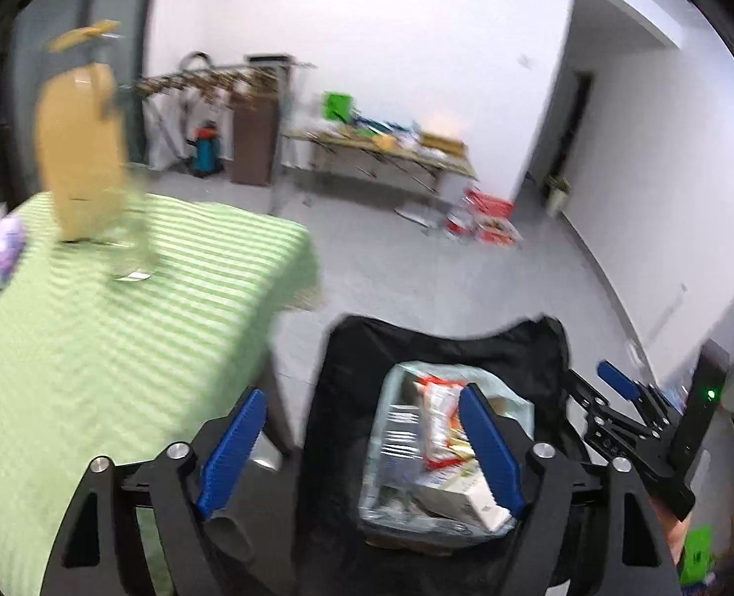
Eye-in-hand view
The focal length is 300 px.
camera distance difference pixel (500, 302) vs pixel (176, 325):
1.31 meters
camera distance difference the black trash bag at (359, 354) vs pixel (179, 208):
0.22 meters
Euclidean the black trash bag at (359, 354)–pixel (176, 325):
0.40 meters
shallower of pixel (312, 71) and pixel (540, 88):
pixel (540, 88)
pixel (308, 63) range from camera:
1.65 meters
